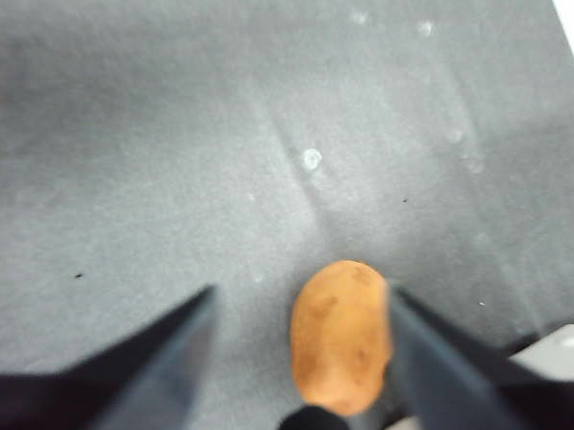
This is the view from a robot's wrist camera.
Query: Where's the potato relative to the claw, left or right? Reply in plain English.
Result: Right, that's it.
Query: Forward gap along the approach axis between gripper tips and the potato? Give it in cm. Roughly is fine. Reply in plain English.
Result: The potato is 9 centimetres ahead.
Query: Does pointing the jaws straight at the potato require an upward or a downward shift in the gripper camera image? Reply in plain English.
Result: In the picture, down.
